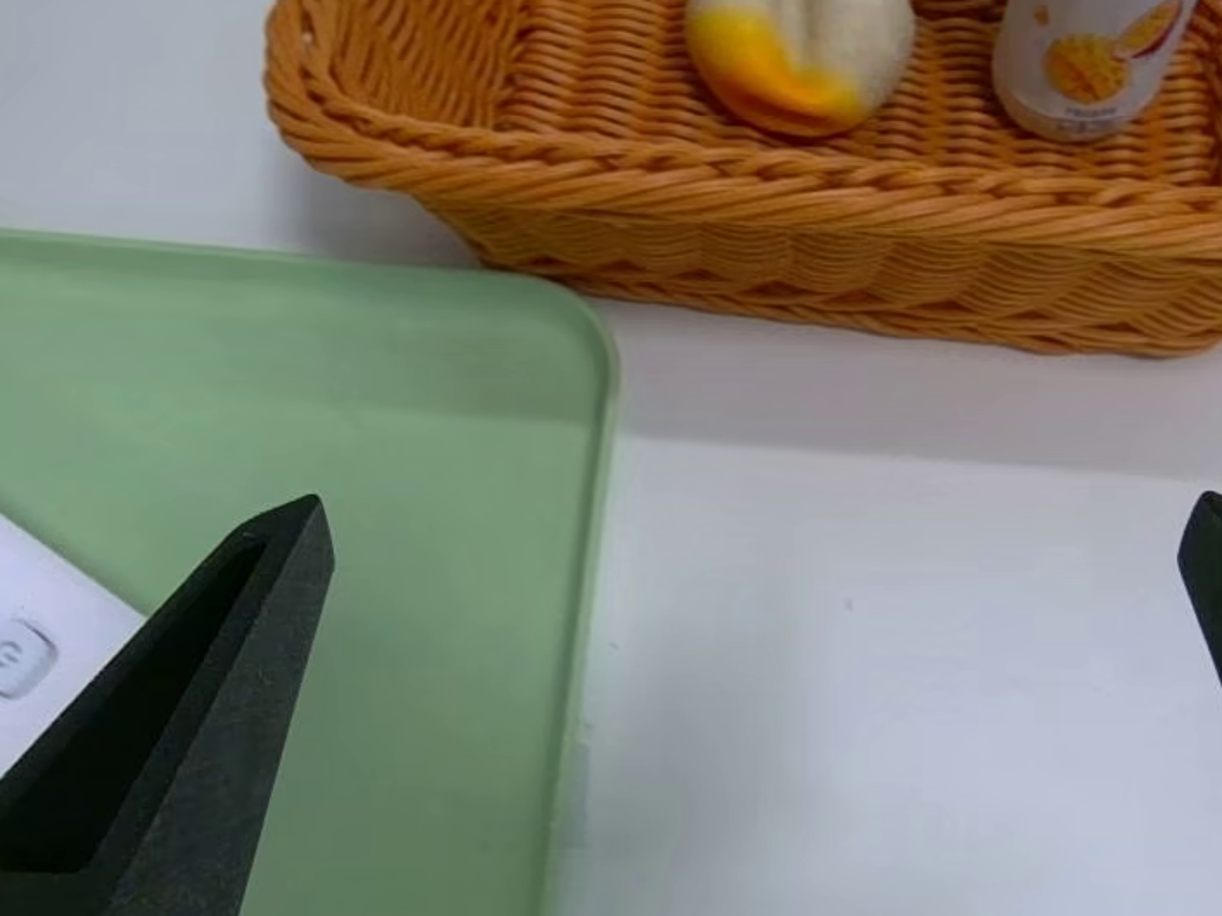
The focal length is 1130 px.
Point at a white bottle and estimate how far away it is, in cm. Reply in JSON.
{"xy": [1103, 4], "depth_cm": 29.9}
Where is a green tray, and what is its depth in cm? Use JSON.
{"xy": [151, 388], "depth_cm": 31.8}
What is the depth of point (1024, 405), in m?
0.33
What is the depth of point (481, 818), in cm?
26.9
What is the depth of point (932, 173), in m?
0.24
